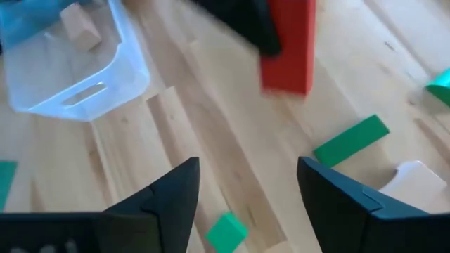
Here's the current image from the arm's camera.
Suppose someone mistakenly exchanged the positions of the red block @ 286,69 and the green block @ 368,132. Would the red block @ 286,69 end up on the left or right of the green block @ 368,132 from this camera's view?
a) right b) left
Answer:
a
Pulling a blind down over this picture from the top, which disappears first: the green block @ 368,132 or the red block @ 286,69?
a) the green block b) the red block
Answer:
b
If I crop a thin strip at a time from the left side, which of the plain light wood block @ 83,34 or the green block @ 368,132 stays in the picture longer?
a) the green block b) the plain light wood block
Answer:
a
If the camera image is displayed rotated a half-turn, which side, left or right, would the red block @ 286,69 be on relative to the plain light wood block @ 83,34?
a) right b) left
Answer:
b
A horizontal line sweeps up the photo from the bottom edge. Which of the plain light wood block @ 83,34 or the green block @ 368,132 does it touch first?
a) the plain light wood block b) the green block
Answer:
b
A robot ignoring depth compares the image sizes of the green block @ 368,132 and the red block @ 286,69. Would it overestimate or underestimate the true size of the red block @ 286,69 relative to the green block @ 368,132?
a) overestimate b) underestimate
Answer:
a
